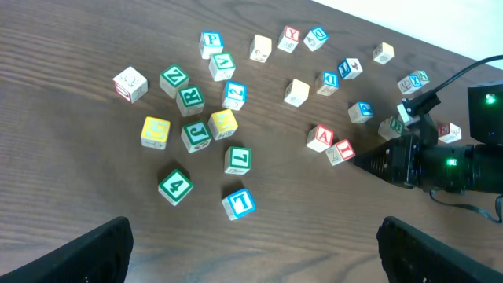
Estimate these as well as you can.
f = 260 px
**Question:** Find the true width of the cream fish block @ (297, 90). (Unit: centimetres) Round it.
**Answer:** 4

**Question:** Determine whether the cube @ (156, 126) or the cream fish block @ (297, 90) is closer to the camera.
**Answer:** cube

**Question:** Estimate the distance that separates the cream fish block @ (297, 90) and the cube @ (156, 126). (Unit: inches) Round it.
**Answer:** 9

